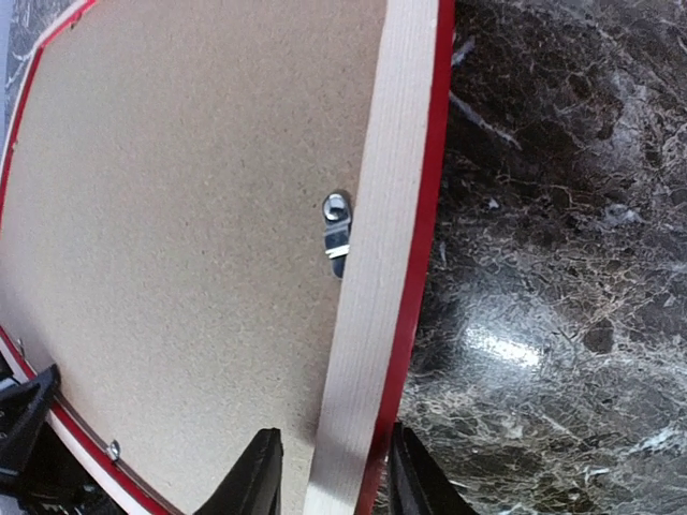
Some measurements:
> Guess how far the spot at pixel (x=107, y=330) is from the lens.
approx. 17.0 cm
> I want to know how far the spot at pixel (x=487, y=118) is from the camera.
approx. 13.4 cm
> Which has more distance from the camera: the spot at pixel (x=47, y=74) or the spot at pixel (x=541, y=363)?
the spot at pixel (x=47, y=74)
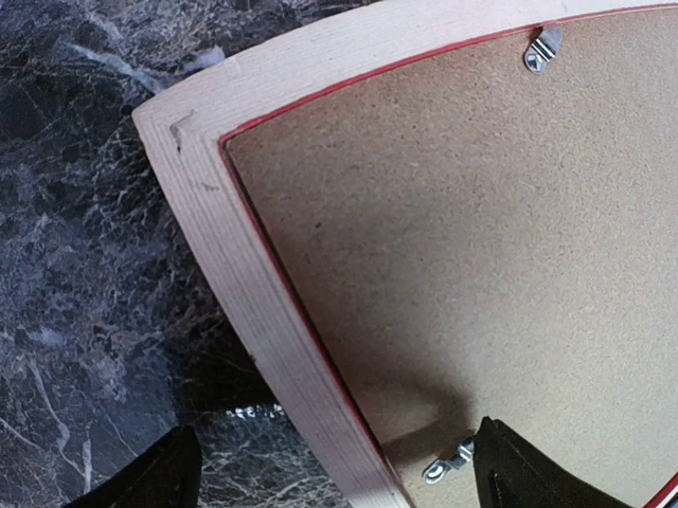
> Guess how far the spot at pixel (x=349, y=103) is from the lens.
approx. 9.1 cm
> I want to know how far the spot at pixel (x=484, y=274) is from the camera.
approx. 10.2 cm
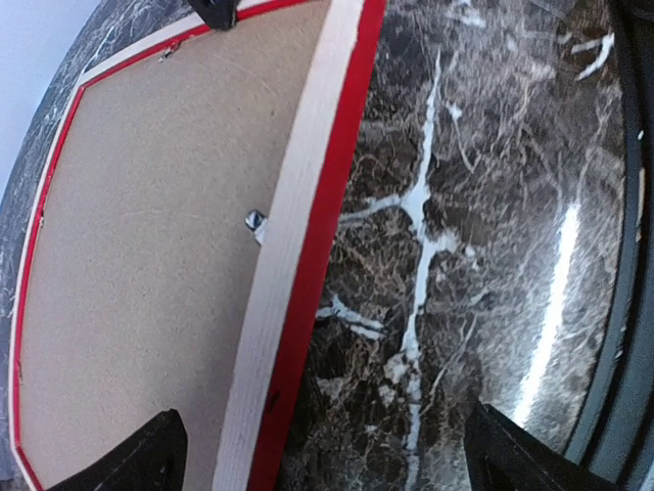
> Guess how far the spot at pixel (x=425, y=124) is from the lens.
approx. 17.9 cm
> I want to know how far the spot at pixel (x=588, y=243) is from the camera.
approx. 13.6 cm
